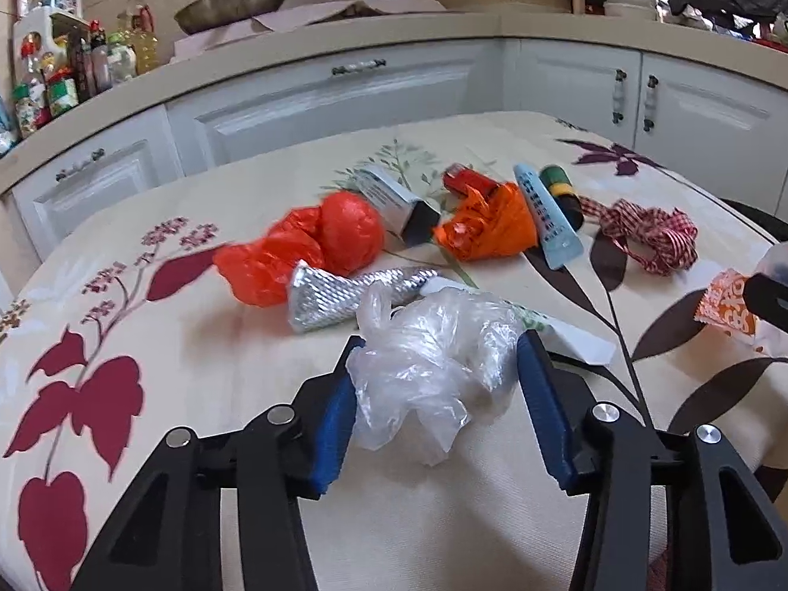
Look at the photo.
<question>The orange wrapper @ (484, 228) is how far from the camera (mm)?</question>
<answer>199</answer>
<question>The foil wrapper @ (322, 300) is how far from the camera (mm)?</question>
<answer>167</answer>
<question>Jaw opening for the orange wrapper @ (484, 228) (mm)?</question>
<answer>36</answer>
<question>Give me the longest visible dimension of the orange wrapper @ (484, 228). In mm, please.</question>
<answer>53</answer>
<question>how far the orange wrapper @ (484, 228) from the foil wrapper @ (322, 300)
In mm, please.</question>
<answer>94</answer>
